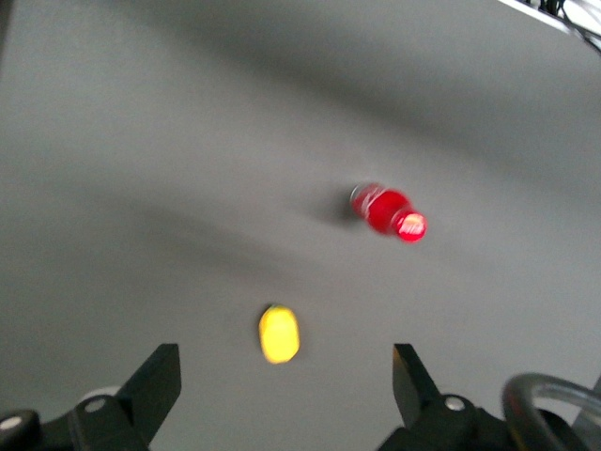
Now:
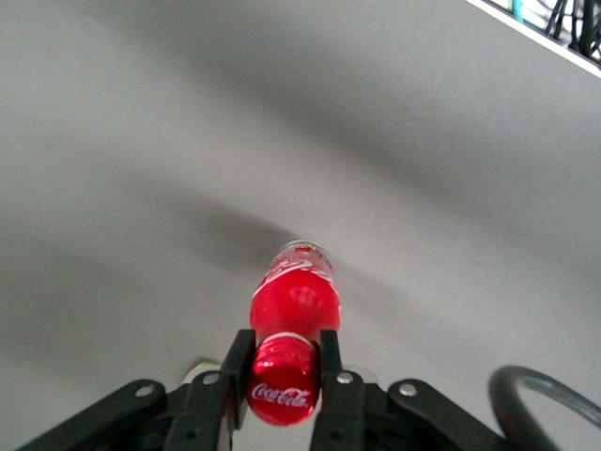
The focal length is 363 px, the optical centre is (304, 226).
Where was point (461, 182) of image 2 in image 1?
[464, 129]
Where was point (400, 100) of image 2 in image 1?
[410, 66]
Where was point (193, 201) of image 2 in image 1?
[249, 168]
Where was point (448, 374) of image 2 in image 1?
[467, 287]
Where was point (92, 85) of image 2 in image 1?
[152, 79]
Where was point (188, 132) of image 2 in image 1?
[238, 110]
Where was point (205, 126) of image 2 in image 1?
[252, 104]
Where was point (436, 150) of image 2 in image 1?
[442, 105]
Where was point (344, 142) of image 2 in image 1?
[368, 105]
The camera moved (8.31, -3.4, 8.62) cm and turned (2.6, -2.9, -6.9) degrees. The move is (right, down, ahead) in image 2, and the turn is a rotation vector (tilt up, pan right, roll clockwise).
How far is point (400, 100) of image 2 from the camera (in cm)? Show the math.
In image 1: (410, 66)
Lens distortion: small
Corrected for the turn = (410, 66) rotated by (-2.6, 2.9, 6.9) degrees = (446, 98)
Shift in x = 446 − 400 = 46 px
Pixels from centre = 446 − 304 = 142 px
Depth = (focal length × move right − pixels from centre × move ahead) ÷ shift = (363 × 8.31 − 142 × 8.62) ÷ 46 = (3016.53 − 1224.04) ÷ 46 = 1792.49 ÷ 46 = 39.0 cm
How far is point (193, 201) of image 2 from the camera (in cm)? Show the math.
In image 1: (249, 168)
Lens distortion: small
Corrected for the turn = (249, 168) rotated by (-2.6, 2.9, 6.9) degrees = (274, 180)
Shift in x = 274 − 193 = 81 px
Pixels from centre = 274 − 304 = -30 px
Depth = (focal length × move right − pixels from centre × move ahead) ÷ shift = (363 × 8.31 − (-30) × 8.62) ÷ 81 = (3016.53 − (-258.6)) ÷ 81 = 3275.13 ÷ 81 = 40.4 cm
